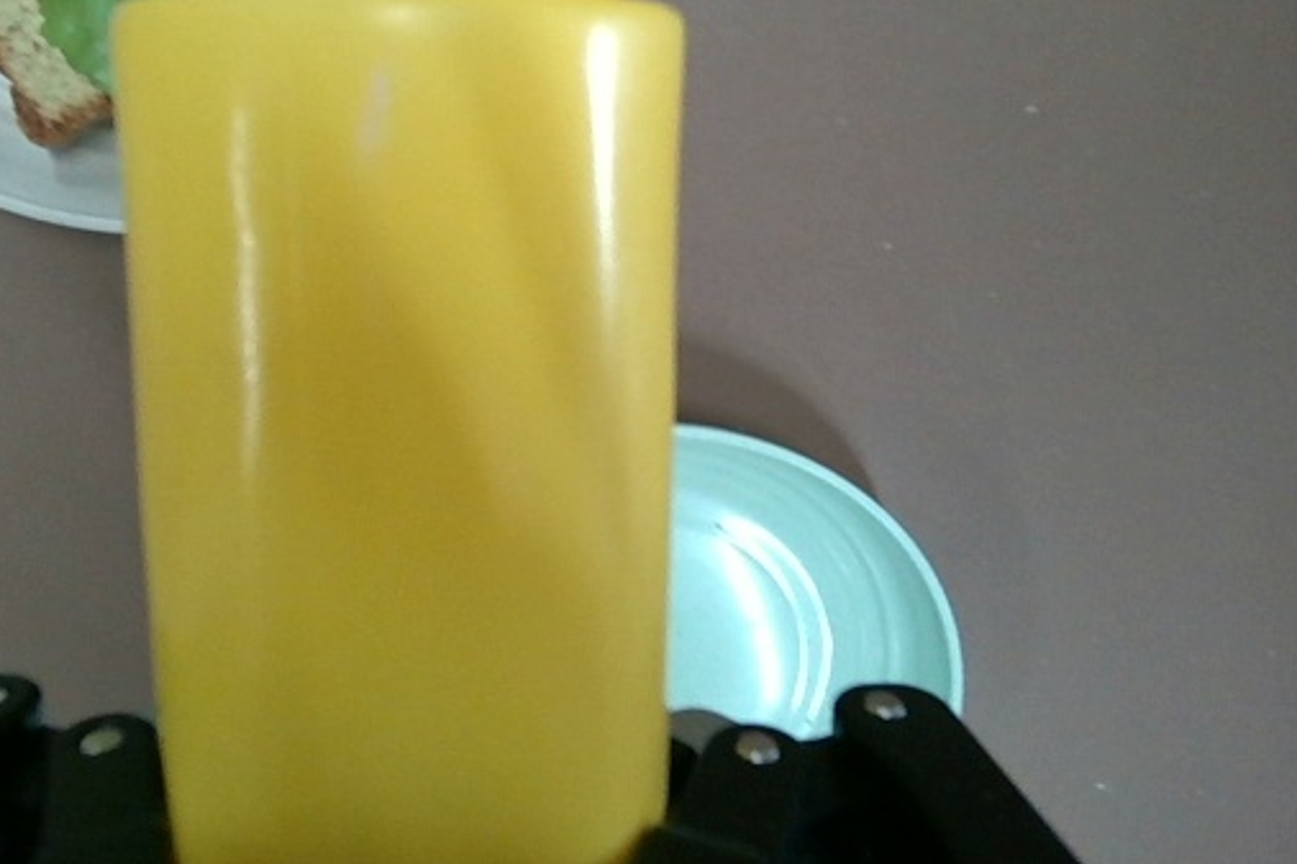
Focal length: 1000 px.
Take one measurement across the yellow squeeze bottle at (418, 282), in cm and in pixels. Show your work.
True size ≈ 4.3 cm
Edge pixels: (132, 282), (672, 282)
Apparent size = 672 - 132 = 540 px
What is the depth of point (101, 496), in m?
0.282
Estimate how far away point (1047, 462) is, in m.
0.298
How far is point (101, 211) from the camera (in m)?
0.235
